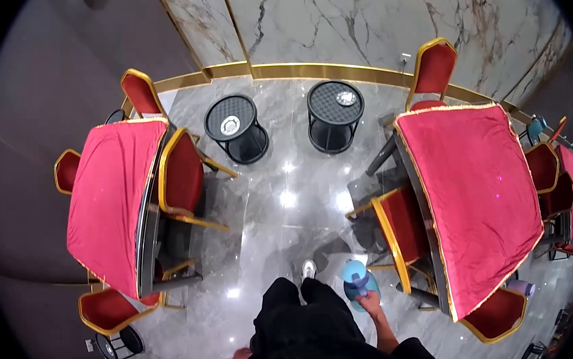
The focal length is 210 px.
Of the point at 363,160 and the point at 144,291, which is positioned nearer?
the point at 144,291

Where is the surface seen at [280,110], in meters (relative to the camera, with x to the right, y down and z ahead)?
(-0.055, -0.585, 1.698)

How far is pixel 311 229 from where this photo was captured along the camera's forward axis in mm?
1420

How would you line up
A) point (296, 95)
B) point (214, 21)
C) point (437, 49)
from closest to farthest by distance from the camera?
point (437, 49) → point (214, 21) → point (296, 95)

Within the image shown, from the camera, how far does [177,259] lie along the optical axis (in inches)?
53.65

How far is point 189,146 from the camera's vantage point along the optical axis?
0.916 metres

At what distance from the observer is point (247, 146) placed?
161.2 cm

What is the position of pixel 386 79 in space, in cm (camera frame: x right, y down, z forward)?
(92.2, -92.1, 160.8)

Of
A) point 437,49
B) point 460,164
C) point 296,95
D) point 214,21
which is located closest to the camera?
point 460,164

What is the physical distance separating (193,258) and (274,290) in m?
0.916

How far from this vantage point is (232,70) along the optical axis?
5.986 feet

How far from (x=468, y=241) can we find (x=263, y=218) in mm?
1277

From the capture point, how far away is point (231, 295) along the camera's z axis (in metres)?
1.281

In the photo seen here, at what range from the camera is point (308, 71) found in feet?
5.950

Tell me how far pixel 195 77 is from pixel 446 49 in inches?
88.60

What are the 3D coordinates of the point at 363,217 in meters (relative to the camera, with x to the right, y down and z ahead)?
(0.552, 0.273, 1.407)

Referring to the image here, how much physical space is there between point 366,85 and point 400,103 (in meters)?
0.344

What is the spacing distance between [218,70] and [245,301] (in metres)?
2.085

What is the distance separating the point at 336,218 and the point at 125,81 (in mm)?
1787

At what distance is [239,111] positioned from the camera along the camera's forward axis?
1274 millimetres

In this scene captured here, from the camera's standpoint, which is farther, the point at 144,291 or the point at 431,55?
the point at 431,55

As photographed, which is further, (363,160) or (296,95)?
(296,95)

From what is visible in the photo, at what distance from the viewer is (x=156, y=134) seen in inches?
35.26
